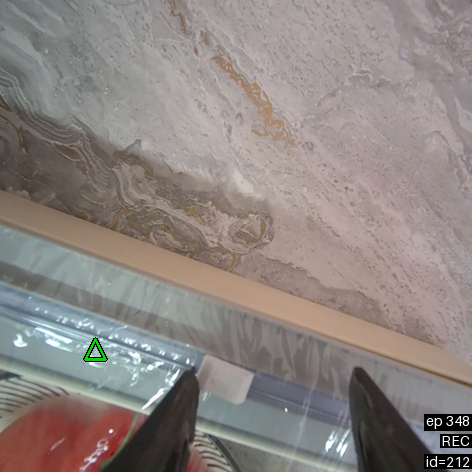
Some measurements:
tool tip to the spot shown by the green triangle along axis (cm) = 0.9
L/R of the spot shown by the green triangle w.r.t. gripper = left
